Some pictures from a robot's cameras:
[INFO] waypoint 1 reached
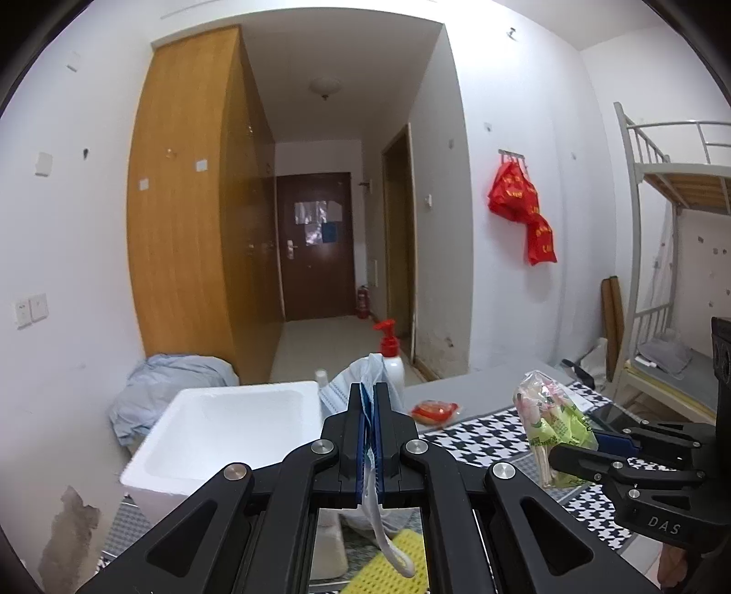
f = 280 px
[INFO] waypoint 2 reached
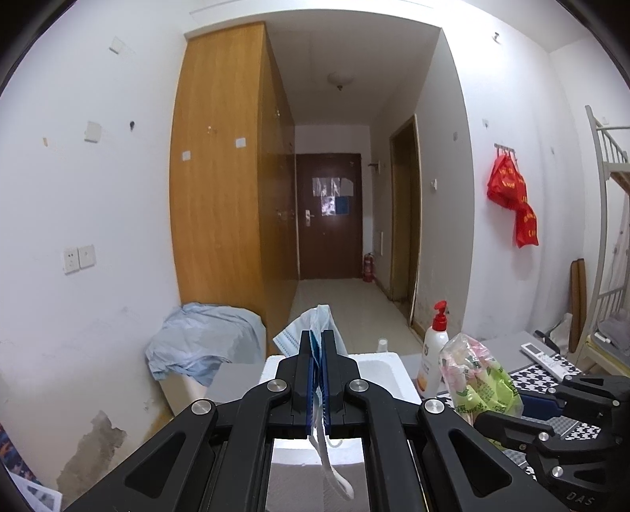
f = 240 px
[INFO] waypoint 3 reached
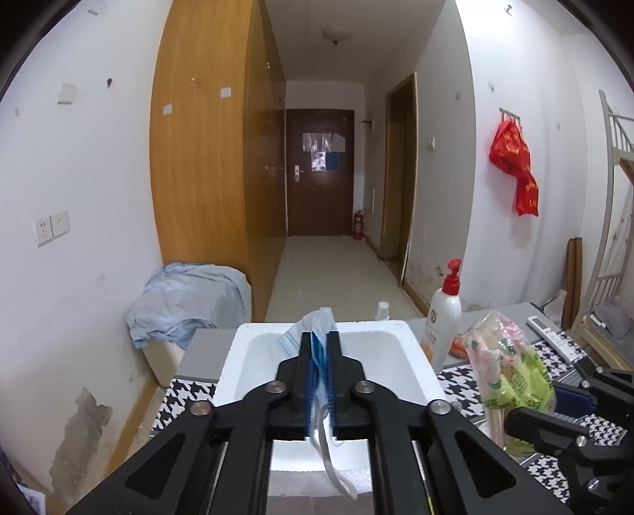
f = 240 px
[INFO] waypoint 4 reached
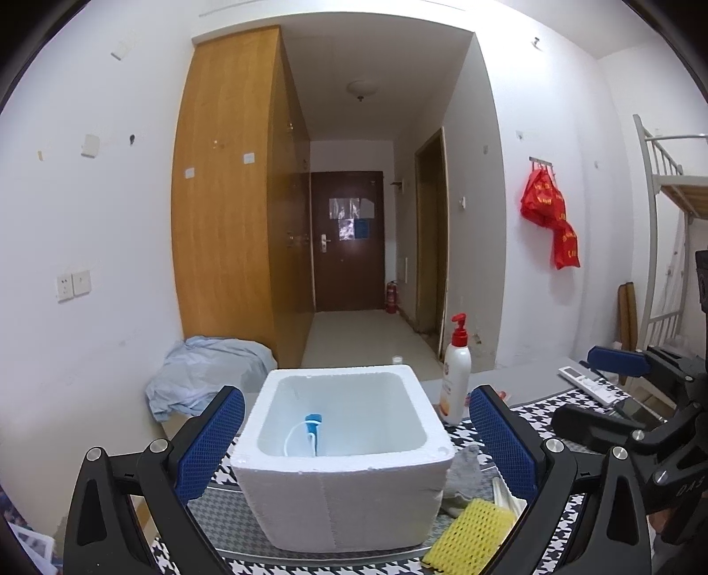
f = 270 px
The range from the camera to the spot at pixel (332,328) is 3264 millimetres.
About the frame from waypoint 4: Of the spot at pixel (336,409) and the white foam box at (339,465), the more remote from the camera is the spot at pixel (336,409).
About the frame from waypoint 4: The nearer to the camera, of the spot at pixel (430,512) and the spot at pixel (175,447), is the spot at pixel (175,447).
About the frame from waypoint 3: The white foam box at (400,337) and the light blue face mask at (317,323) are 147 millimetres apart.
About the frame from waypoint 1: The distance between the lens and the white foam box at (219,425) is 293 millimetres.
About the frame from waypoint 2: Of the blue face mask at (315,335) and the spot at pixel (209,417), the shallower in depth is the spot at pixel (209,417).
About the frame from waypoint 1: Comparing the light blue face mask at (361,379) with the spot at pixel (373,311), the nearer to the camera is the light blue face mask at (361,379).
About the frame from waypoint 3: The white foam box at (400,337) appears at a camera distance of 226 millimetres.
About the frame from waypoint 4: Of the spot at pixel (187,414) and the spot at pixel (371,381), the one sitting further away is the spot at pixel (187,414).
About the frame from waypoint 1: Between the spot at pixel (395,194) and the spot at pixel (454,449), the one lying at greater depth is the spot at pixel (395,194).
